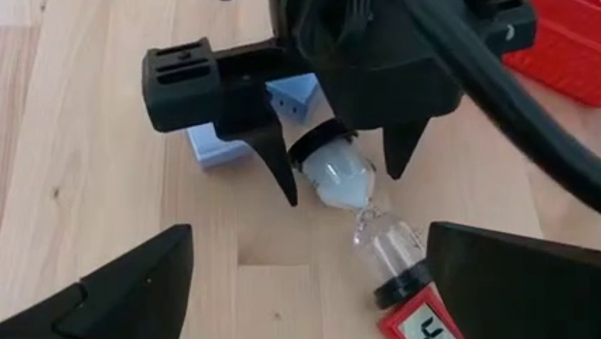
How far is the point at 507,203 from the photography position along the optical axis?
29.7 centimetres

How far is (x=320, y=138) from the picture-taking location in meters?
0.265

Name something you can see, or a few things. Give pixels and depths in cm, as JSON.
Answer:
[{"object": "pale-blue block", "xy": [214, 154], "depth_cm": 27.5}]

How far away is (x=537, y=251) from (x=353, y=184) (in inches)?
7.39

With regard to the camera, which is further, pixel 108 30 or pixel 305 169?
pixel 108 30

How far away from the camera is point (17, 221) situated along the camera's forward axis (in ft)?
0.861

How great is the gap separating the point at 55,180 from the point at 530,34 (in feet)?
0.898

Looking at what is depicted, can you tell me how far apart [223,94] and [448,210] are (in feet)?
0.549

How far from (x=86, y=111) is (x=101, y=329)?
26.4 centimetres

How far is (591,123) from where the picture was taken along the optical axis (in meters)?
0.325

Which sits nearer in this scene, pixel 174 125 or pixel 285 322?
pixel 174 125

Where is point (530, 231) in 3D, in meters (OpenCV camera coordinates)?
(0.142, 0.038, 0.291)

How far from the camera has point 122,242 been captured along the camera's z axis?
26.4 cm

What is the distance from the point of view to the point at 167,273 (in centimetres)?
8.7

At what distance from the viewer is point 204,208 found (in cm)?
27.6

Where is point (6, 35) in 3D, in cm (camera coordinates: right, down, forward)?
(-20.8, -9.4, 30.8)

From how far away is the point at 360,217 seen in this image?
28.3cm

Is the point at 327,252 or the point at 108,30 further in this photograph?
the point at 108,30
